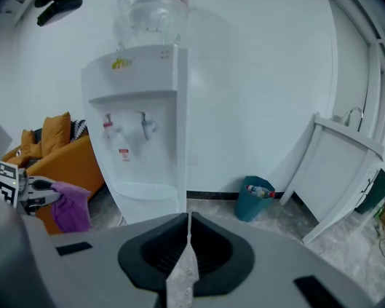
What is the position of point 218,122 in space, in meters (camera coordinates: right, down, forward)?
(0.151, -0.182, 0.617)

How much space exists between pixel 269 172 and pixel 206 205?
0.577m

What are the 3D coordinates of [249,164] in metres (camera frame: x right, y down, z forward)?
(0.410, 0.070, 0.727)

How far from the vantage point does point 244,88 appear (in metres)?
0.533

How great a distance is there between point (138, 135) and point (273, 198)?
1.222m

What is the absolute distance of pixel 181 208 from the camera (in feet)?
1.309

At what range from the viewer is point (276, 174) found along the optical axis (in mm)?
764

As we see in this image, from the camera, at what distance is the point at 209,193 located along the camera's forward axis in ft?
2.817

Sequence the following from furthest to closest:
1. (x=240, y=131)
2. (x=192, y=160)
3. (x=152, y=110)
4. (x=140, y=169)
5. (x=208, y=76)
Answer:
(x=192, y=160), (x=240, y=131), (x=208, y=76), (x=140, y=169), (x=152, y=110)

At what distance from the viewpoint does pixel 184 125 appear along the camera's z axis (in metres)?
0.263

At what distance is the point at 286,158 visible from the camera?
0.703 meters

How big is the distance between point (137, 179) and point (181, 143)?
0.224 m

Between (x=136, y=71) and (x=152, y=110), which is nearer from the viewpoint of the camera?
(x=136, y=71)

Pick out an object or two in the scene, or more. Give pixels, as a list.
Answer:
- water dispenser (141, 117)
- purple cloth (71, 207)
- teal bin (255, 193)

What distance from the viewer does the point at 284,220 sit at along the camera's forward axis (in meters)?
0.668

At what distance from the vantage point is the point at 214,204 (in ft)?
2.789

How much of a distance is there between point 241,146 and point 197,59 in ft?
1.847

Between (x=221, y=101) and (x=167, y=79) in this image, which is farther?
(x=221, y=101)
